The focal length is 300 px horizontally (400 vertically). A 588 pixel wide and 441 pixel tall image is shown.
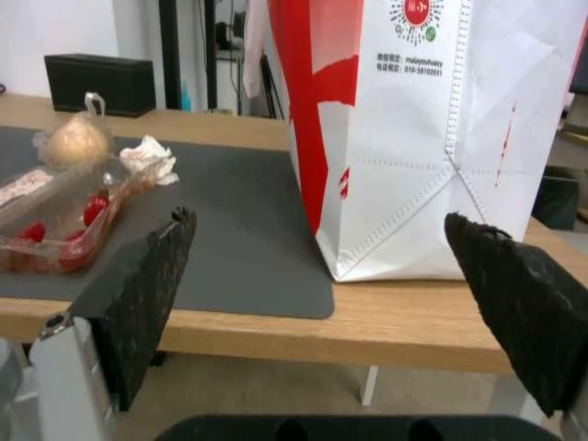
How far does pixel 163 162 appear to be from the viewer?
0.478m

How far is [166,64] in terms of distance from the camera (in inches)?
38.12

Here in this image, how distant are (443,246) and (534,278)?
9.44 inches

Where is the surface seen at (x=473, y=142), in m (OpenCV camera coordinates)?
(0.165, -0.054, 0.275)

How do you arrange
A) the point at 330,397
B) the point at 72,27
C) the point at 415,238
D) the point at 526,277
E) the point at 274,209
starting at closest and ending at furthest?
the point at 526,277
the point at 415,238
the point at 274,209
the point at 72,27
the point at 330,397

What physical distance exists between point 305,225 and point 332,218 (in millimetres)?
104

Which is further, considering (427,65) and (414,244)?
(414,244)

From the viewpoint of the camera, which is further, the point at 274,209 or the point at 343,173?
the point at 274,209

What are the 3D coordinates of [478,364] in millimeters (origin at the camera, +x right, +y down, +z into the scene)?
(167, 99, 269)

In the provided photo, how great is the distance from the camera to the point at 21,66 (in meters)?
0.833

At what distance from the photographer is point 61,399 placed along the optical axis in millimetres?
61

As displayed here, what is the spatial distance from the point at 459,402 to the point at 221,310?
1.233m

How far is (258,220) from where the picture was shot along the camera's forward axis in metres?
0.404

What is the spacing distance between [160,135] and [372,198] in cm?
51.7

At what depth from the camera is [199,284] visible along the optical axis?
30.0 centimetres

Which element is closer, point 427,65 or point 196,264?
point 427,65

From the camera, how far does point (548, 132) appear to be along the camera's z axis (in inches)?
11.03

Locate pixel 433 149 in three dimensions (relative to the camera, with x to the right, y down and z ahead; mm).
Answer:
(127, -49, 273)

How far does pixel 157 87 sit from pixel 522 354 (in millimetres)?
1130

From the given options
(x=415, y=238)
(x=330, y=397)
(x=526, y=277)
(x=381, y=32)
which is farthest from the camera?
(x=330, y=397)

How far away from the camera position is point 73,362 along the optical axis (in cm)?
6.6

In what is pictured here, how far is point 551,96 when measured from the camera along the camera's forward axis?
0.885ft

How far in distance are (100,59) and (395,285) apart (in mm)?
816
